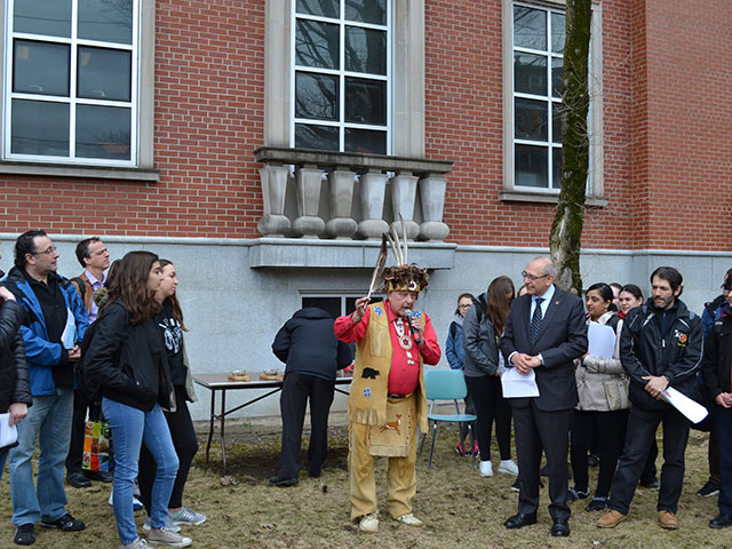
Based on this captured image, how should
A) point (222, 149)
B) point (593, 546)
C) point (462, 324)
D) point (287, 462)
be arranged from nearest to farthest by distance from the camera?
point (593, 546), point (287, 462), point (462, 324), point (222, 149)

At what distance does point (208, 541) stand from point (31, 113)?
19.4 feet

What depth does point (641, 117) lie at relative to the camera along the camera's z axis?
1222cm

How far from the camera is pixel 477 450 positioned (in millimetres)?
7973

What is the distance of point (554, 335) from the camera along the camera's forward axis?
227 inches

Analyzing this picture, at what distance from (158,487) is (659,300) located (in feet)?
13.0

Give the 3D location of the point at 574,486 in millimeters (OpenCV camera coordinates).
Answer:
(1854, 1884, 6676)

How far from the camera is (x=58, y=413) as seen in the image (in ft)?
18.0

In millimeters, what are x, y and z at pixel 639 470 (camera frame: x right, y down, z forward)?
(2145, 1536, 5887)

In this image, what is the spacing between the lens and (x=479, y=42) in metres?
11.1

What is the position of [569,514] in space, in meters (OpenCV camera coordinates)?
(1.55, 1.83, 5.73)

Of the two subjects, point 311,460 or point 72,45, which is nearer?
point 311,460

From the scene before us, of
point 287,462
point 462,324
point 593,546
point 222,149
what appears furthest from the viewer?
point 222,149

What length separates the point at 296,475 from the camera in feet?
22.7

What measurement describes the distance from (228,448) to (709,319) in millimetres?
5080

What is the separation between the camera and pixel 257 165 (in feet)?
31.9

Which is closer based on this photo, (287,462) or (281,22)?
(287,462)

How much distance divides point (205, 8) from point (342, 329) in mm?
5733

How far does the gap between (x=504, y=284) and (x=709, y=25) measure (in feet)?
26.7

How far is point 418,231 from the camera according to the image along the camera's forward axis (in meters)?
10.2

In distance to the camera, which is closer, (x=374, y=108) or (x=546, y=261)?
(x=546, y=261)

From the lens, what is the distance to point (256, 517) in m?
5.94

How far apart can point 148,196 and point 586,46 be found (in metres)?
5.45
